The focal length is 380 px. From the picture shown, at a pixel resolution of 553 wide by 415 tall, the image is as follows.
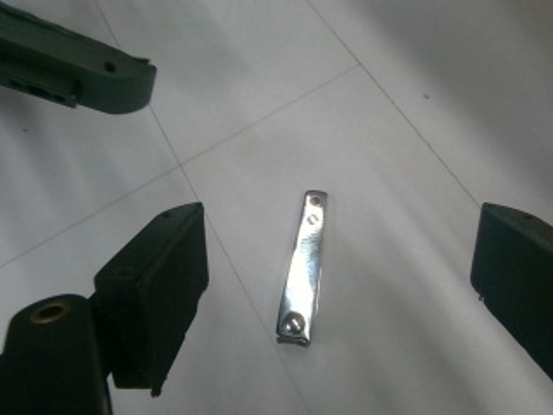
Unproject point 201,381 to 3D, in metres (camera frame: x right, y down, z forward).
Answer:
(-0.026, 0.061, 0.135)

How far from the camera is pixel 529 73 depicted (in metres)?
0.15

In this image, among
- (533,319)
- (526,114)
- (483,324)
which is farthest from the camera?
(526,114)

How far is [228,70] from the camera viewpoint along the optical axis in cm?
17.9

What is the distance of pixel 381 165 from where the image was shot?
150mm

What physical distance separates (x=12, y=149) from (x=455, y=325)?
20.5 centimetres

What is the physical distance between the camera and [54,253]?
0.531 feet

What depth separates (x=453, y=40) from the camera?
0.16m

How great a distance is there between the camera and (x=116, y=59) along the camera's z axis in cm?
10.1

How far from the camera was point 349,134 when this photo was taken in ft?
0.51

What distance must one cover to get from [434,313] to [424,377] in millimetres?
21

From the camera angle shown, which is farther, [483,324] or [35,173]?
[35,173]

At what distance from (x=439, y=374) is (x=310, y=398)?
0.04 meters

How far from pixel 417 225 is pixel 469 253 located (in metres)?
0.02

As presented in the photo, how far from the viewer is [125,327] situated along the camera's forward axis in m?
0.07

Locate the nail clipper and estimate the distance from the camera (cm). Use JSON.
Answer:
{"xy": [305, 267], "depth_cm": 13.3}

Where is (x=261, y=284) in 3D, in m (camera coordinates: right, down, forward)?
(-0.005, 0.029, 0.142)
